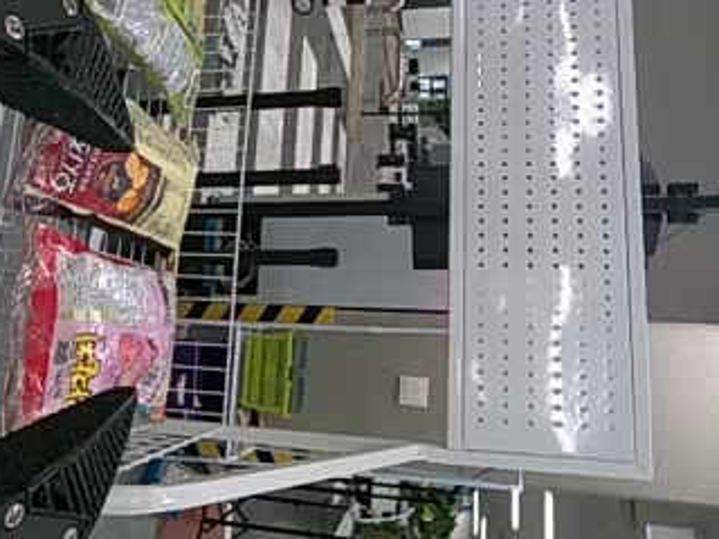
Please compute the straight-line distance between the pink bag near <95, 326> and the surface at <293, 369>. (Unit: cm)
approx. 162.6 cm
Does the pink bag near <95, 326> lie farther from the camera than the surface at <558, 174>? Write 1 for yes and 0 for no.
0
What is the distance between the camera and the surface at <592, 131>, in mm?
approx. 600 mm
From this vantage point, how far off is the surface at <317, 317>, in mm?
approx. 2258 mm
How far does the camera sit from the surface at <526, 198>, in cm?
approx. 58.0 cm
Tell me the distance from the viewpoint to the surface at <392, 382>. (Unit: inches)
approx. 84.5 in
